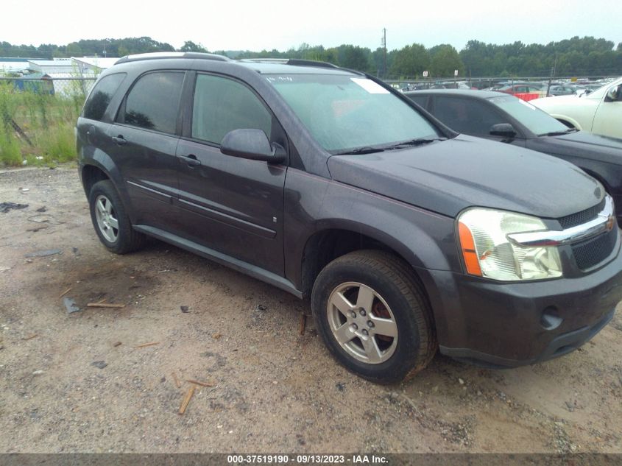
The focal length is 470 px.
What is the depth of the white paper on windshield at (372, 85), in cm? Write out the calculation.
Endpoints: (350, 79), (389, 93)
Physical span ≈ 34.5 cm
Span in the image = √((389 - 350)² + (93 - 79)²) = 41 px
Depth = focal length × physical span / span in the image = 470 × 34.5 / 41 = 395.5 cm
